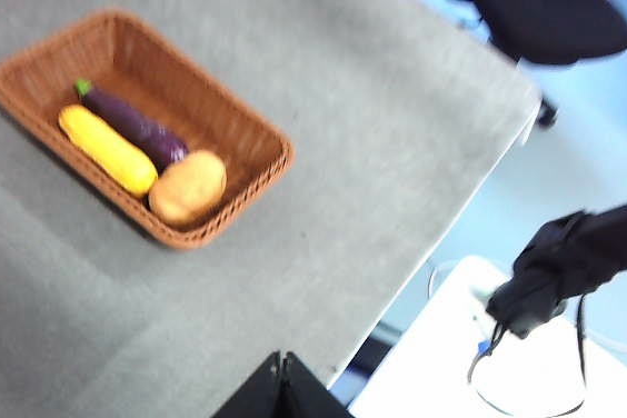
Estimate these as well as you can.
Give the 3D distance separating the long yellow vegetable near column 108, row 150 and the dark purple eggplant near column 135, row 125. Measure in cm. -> 5 centimetres.
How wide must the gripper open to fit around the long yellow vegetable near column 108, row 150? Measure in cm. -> 4 centimetres.
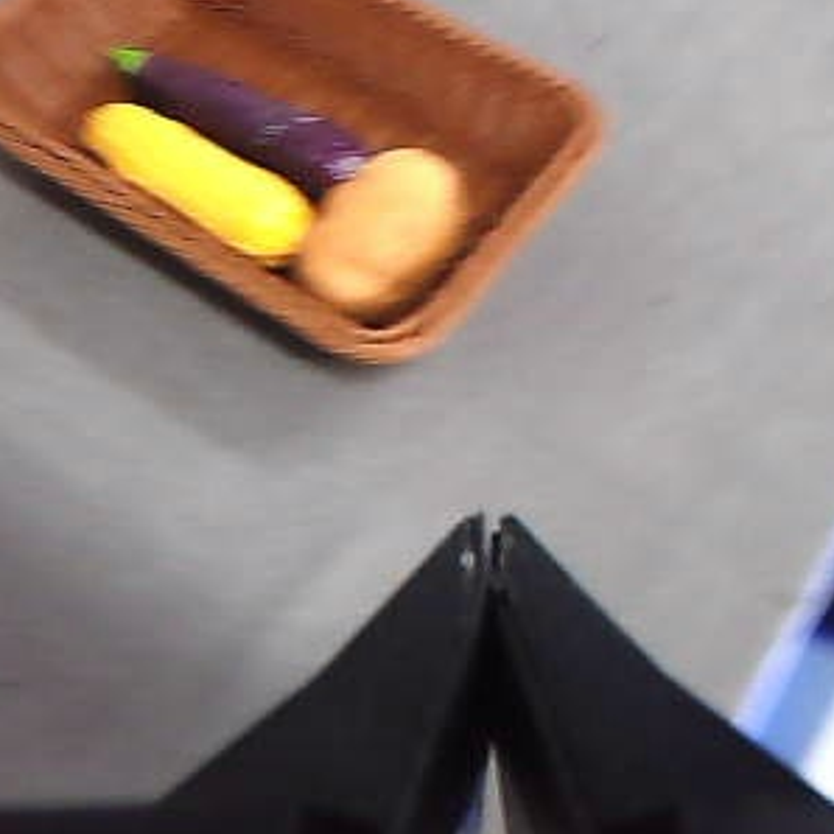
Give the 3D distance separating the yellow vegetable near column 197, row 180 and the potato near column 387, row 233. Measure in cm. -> 10 centimetres.
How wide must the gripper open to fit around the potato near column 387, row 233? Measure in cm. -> 6 centimetres.
